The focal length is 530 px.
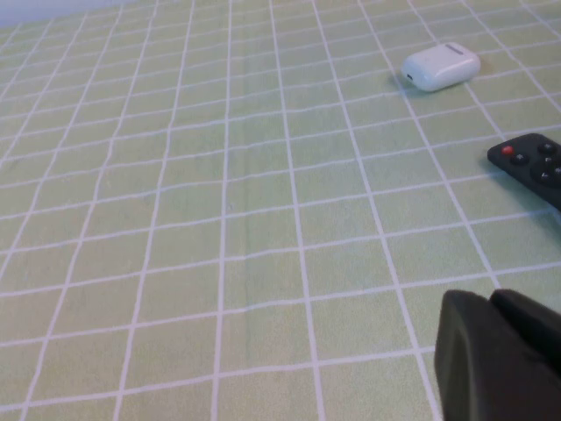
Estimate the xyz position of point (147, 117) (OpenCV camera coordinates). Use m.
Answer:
(-0.115, -0.089, 0.473)

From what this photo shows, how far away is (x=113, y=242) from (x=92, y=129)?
6.44 inches

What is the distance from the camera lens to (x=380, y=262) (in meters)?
0.298

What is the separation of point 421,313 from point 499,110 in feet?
0.643

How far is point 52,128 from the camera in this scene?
487mm

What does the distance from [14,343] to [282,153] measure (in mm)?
215

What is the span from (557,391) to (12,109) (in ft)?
1.854

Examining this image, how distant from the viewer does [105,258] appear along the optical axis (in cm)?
34.1

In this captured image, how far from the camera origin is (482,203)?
12.56 inches

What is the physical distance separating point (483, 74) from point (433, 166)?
12.7 centimetres

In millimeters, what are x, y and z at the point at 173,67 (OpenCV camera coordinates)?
(-105, -154, 544)

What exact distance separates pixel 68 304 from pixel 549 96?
1.183 ft

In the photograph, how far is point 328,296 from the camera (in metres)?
0.286

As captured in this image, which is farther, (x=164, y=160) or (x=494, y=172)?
(x=164, y=160)

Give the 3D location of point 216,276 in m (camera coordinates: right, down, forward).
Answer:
(-0.036, 0.035, 0.312)

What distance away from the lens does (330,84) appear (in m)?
0.462

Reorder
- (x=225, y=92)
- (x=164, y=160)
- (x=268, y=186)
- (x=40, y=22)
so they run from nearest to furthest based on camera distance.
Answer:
(x=268, y=186)
(x=164, y=160)
(x=225, y=92)
(x=40, y=22)

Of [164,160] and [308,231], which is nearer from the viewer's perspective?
[308,231]

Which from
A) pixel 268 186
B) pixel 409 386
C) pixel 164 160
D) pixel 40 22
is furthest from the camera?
pixel 40 22

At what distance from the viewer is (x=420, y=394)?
0.774 feet

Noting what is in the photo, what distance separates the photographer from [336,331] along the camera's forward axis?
26.8 cm

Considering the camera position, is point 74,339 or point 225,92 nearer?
point 74,339

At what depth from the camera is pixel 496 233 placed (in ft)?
0.982
